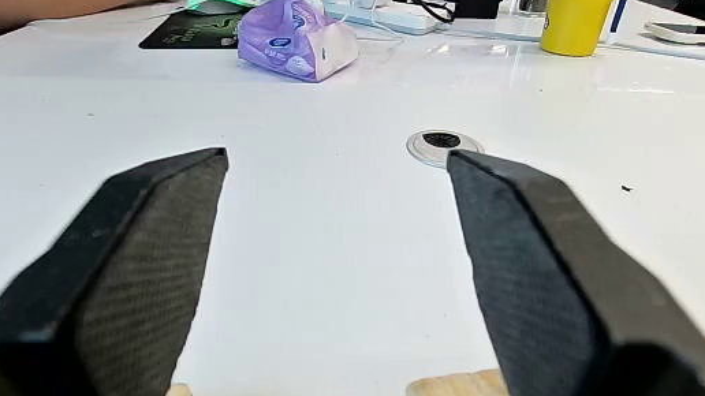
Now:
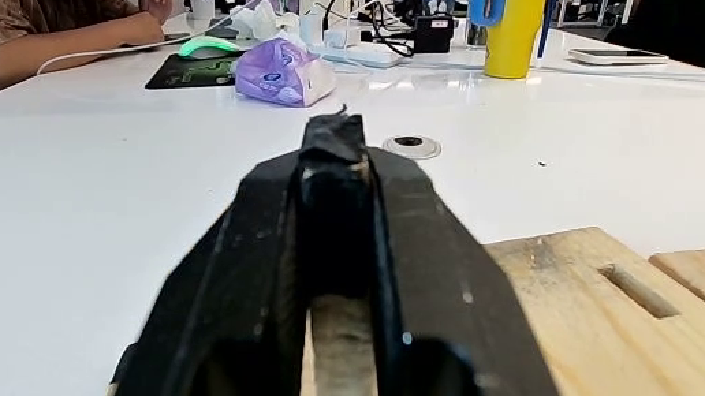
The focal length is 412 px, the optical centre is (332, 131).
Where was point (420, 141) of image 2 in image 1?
[457, 140]
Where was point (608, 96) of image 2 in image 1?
[699, 86]
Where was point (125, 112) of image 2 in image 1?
[106, 77]
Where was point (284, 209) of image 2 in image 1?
on the gripper
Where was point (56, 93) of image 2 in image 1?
[40, 49]
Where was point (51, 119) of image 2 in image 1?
[21, 82]
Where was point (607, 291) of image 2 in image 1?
out of view
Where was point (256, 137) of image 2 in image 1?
[252, 119]
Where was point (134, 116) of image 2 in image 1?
[116, 83]
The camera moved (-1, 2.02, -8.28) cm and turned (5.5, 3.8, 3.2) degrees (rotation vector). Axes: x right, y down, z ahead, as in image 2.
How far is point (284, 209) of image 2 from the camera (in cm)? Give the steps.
Match in image 1: it moves with the camera, so can't triangulate
Depth by eye ≈ 7.1 cm
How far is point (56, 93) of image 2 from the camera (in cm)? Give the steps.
Match in image 1: (40, 49)
Lens distortion: small
Without the rotation = (40, 49) rotated by (-5.5, -3.8, -3.2) degrees = (-2, 104)
Parallax in x = -2 - 56 = -58 px
Pixels from centre = -2 - 332 = -334 px
Depth = (focal length × move right - pixels from centre × move ahead) / parallax = (412 × (-1) - (-334) × (-8.28)) / (-58) = (-412 - 2765.52) / (-58) = -3177.52 / (-58) = 54.8 cm
